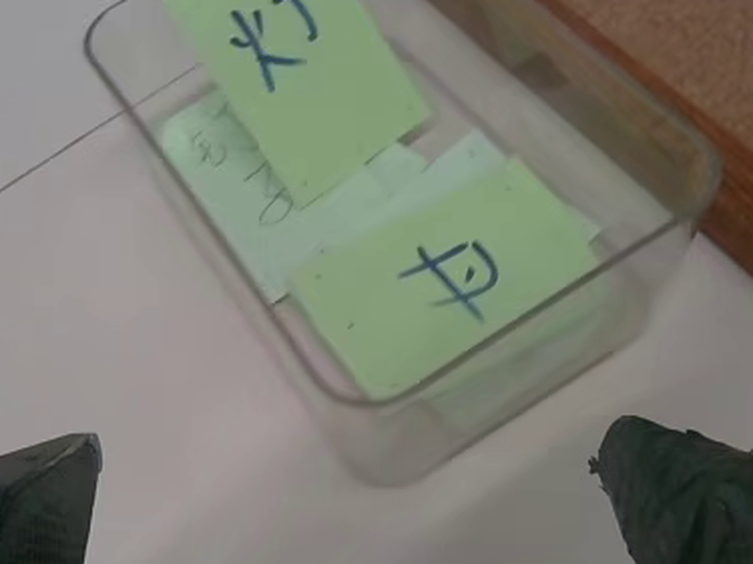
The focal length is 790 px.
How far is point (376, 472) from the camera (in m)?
0.206
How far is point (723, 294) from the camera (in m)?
0.209
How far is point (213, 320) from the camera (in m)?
0.237
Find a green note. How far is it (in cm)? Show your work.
Location: (294, 53)
Edges: (225, 98), (361, 10)
Size in the image = √((361 - 225)² + (98 - 10)²) = 162 px
Actual size ≈ 5.2 cm
Depth = focal length × actual size / size in the image = 790 × 5.2 / 162 = 25.4 cm
